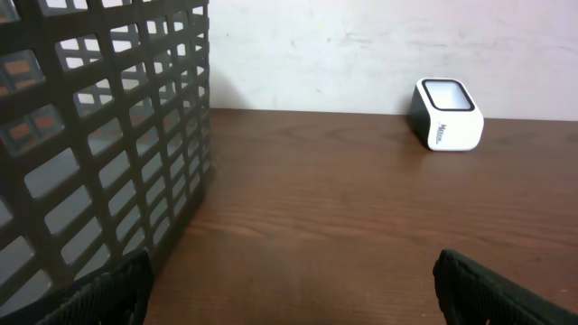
Checking the point at 352,253 against the point at 37,43, the one with less depth is the point at 37,43.
Checking the point at 326,207 against the point at 63,222, the one with less depth is the point at 63,222.
Checking the point at 201,104 against the point at 99,64, the one with less depth is the point at 99,64.
The point at 324,207 lies at roughly 37.0 centimetres from the camera.
distance from the point at 37,43 to the point at 201,104 is roughly 18.5 centimetres
The point at 63,222 and the point at 324,207 are 27.3 centimetres apart.
